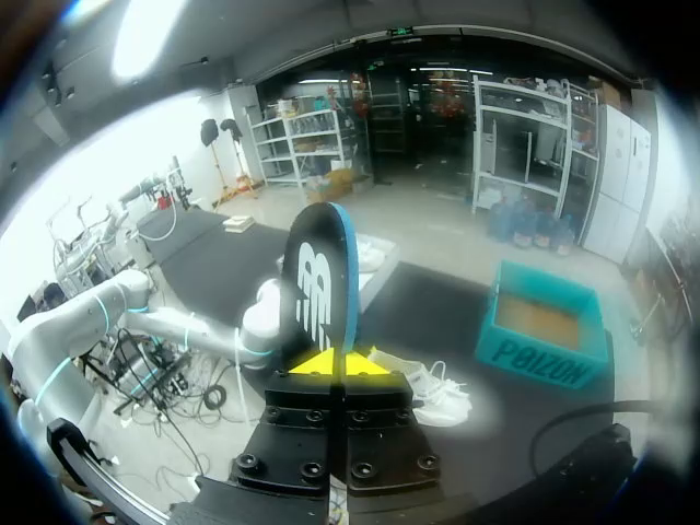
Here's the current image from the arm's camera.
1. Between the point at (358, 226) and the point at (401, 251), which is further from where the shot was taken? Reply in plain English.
The point at (358, 226), by depth.
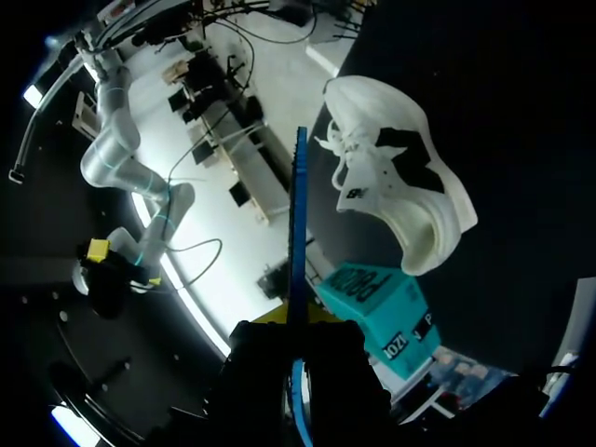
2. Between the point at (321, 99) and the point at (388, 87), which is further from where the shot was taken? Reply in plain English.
The point at (321, 99), by depth.
